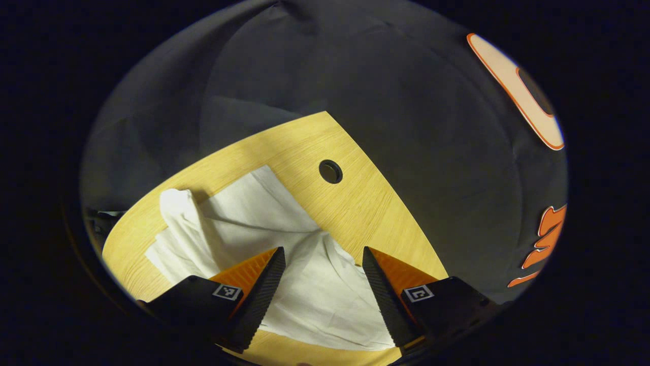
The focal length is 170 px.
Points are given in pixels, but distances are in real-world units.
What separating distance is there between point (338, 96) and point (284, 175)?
0.26 metres

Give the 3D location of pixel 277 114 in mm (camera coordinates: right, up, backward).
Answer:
(-125, 221, -384)

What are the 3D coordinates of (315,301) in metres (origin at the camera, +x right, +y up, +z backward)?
(-0.015, -0.212, -0.204)

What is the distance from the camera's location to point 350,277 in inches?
10.01

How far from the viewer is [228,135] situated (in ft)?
1.32

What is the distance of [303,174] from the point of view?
0.30m

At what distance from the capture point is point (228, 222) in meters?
0.19

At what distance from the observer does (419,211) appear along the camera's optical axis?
1.337 ft

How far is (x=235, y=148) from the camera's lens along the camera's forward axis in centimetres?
24.2

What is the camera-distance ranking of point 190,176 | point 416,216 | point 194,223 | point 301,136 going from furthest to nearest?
point 416,216 > point 301,136 > point 190,176 > point 194,223

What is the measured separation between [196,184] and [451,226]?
0.58 m

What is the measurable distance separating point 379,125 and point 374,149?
0.08m

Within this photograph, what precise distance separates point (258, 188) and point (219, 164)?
7.9 cm

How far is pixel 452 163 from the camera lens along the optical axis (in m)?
0.26

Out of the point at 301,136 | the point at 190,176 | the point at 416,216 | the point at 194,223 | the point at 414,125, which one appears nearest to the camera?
the point at 194,223

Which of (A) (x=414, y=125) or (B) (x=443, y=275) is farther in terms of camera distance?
(B) (x=443, y=275)

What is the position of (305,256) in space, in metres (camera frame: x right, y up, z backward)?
(-0.029, -0.122, -0.233)

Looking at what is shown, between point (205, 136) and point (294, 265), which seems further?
point (205, 136)

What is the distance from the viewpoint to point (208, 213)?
0.18 meters

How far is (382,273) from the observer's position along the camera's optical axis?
95 mm

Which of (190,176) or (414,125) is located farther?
(414,125)

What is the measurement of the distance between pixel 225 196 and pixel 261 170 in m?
0.08

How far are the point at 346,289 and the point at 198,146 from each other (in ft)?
1.99
